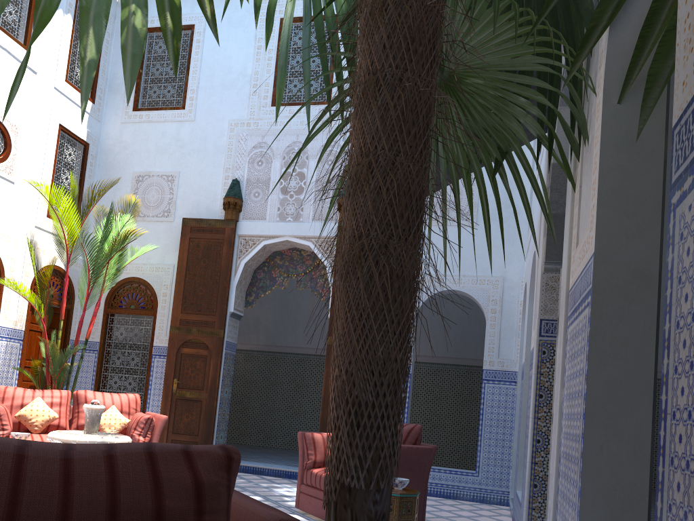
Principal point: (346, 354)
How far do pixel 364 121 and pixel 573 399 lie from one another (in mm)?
1020

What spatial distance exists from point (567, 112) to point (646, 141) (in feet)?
5.33

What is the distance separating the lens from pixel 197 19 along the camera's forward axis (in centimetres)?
648

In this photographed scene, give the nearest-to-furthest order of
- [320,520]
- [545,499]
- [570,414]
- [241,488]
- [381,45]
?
[381,45]
[570,414]
[545,499]
[320,520]
[241,488]

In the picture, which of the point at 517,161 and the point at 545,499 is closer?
the point at 545,499

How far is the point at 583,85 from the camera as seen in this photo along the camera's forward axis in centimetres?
192

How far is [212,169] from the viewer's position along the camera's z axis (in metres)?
6.25

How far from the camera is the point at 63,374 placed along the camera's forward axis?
5.45 meters

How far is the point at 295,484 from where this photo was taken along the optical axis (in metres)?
5.41

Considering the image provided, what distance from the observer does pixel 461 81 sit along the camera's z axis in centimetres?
191

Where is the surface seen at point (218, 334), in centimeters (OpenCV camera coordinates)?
(-129, -20, 595)

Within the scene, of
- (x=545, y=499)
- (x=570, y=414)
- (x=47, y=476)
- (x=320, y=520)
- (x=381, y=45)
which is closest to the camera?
(x=47, y=476)

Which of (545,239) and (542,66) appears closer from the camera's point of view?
(542,66)

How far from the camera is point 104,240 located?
5180 millimetres

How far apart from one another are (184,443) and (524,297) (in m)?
3.53

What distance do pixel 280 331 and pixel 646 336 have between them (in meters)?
7.10

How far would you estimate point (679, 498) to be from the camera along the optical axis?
2.32 ft

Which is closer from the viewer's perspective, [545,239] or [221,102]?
[545,239]

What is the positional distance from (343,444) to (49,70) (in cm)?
637

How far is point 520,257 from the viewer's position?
214 inches

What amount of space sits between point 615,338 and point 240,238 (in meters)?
5.10

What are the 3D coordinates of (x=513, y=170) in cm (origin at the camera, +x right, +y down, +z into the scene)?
(60, -66, 214)

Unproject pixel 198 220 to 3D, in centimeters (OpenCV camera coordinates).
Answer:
(-152, -138, 610)
